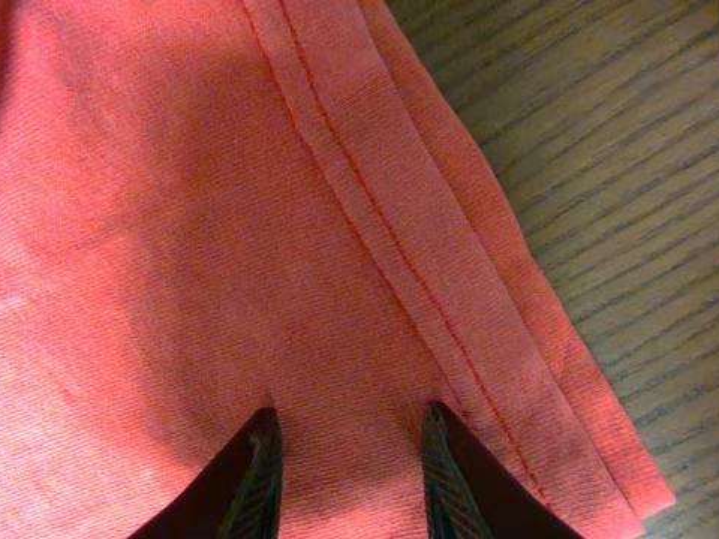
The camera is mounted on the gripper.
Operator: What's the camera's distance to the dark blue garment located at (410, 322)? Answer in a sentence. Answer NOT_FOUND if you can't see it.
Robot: NOT_FOUND
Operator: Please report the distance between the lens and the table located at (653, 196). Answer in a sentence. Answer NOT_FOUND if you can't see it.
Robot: The camera sees the table located at (653, 196) at a depth of 9 cm.
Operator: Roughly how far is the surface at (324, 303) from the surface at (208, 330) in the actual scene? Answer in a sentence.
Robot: In the real scene, the surface at (324, 303) and the surface at (208, 330) are separated by 2 cm, point to point.
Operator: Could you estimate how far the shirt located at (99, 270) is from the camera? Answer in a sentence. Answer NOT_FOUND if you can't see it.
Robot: In camera coordinates, the shirt located at (99, 270) has a depth of 9 cm.
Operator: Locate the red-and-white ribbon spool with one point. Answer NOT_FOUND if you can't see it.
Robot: NOT_FOUND
